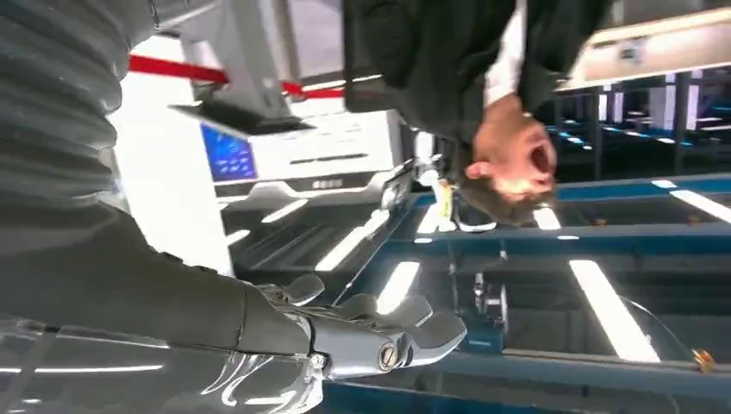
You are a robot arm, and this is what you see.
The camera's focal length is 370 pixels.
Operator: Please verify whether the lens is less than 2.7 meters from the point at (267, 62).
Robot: Yes.
